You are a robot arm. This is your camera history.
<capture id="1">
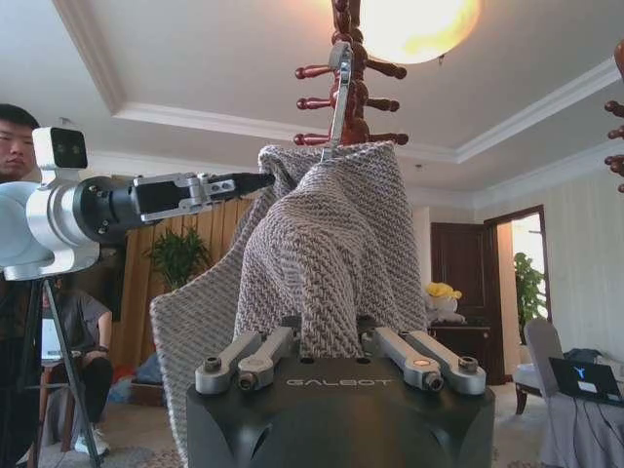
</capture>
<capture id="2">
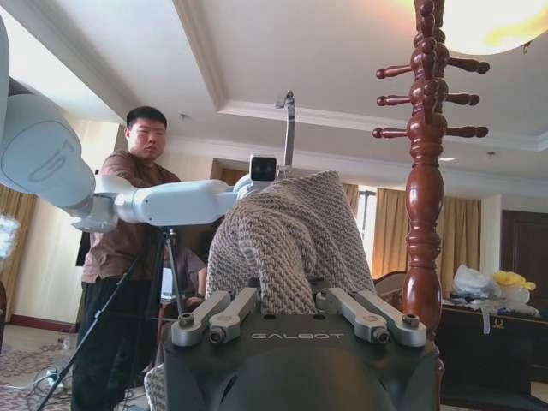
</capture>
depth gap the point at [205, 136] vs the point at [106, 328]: 3.02 m
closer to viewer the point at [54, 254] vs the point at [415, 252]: the point at [415, 252]
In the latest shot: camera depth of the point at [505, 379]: 3.08 m
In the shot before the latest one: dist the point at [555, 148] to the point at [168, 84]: 3.61 m
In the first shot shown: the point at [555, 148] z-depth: 3.69 m
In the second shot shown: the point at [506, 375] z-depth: 3.08 m
